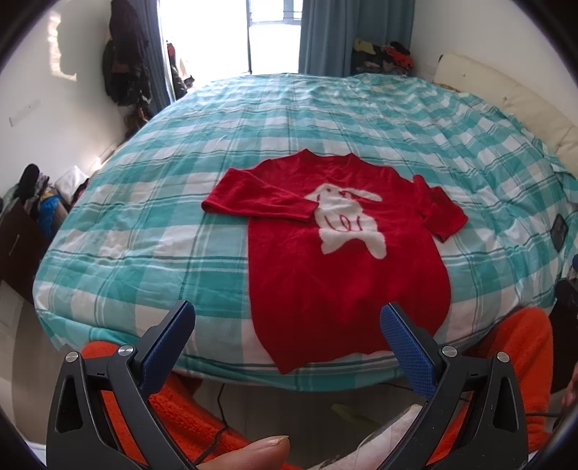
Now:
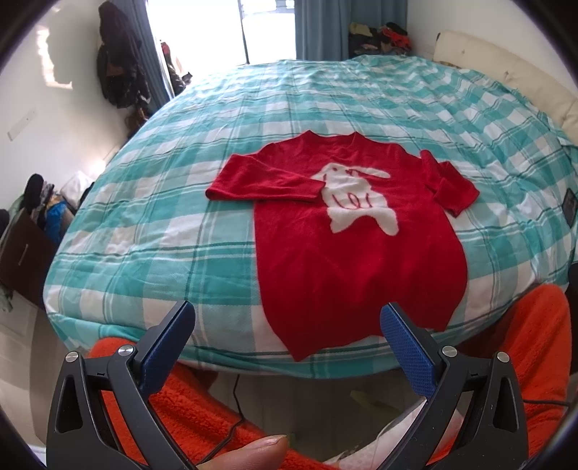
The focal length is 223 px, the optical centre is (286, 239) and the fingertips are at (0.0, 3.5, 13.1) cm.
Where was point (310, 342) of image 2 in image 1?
[296, 357]
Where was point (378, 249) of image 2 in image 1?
[366, 272]
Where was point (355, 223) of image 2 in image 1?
[345, 245]
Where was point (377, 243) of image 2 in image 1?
[365, 266]
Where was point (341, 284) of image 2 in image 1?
[329, 304]
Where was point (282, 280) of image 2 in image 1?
[273, 296]
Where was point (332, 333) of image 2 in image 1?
[317, 349]
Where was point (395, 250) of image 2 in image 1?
[382, 273]
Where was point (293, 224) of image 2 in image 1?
[285, 243]
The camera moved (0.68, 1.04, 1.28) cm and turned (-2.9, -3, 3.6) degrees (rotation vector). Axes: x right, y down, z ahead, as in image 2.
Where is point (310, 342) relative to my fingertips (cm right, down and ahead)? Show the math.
In image 1: (296, 357)
Lens distortion: too large to triangulate
Estimated depth ≈ 25.9 cm
Right of the camera ≈ 3.0 cm
Down from the camera ≈ 13.1 cm
Offset = (right, down, depth) - fingertips = (3.0, 13.1, 25.9) - (0.0, 3.5, 13.1) = (3.0, 9.6, 12.8) cm
If I closed now, would that point be between the fingertips? no
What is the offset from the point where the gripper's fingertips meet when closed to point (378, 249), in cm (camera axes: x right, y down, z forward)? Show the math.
In image 1: (366, 272)
Lens distortion: small
With the camera's turn undone = (366, 272) rotated by (2.9, 3, -3.6) degrees = (381, 256)
Disparity in y = 256 - 249 = 7 px, too small to triangulate
Estimated depth ≈ 29.7 cm
Right of the camera ≈ 13.1 cm
Down from the camera ≈ 1.5 cm
Offset = (right, down, depth) - fingertips = (13.1, 1.5, 29.7) - (0.0, 3.5, 13.1) = (13.1, -2.0, 16.6) cm
If I closed now, would that point be between the fingertips? no
